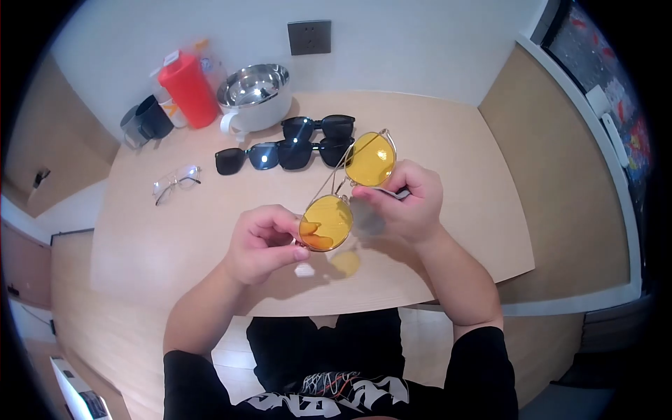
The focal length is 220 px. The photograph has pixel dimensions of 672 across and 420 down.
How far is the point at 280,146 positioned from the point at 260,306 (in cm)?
29.6

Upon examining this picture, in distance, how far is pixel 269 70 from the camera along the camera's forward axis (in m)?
0.339

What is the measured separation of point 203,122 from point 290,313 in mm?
479

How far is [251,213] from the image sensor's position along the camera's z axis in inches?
8.46

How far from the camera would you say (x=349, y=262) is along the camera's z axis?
34.1 cm

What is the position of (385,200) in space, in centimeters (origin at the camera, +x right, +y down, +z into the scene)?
(5.6, -2.4, 21.4)

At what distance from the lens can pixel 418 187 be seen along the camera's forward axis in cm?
20.6

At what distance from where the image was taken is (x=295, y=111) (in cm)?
43.3

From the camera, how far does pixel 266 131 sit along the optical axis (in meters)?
0.424

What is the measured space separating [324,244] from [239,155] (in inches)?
11.40

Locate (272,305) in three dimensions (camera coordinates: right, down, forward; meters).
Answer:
(-0.090, 0.129, 0.313)

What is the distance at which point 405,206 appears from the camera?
0.714ft

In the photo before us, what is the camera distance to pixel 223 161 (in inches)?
15.21

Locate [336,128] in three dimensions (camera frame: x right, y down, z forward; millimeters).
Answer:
(14, -188, 399)

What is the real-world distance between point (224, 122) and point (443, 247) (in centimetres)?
40.6

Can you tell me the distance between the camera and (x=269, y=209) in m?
0.210
